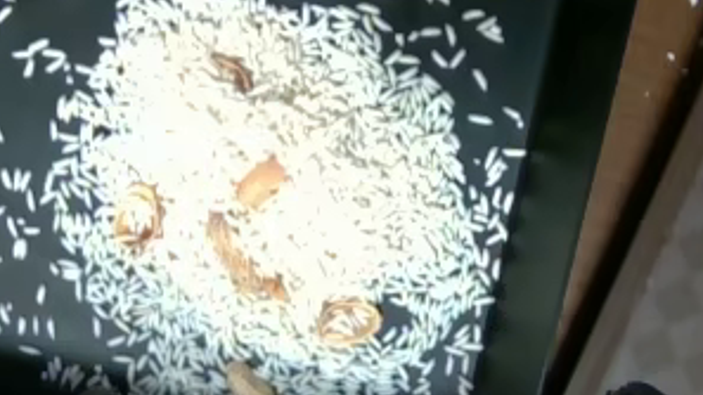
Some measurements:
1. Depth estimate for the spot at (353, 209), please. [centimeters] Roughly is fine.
I'd say 23 cm.
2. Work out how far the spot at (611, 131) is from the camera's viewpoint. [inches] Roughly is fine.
It's about 9 in away.
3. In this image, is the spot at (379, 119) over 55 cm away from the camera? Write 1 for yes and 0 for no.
0
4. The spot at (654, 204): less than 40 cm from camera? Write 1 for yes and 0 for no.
1
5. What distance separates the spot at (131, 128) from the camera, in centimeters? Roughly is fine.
It's 23 cm away.
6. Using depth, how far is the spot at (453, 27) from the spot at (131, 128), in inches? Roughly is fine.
They're about 4 in apart.
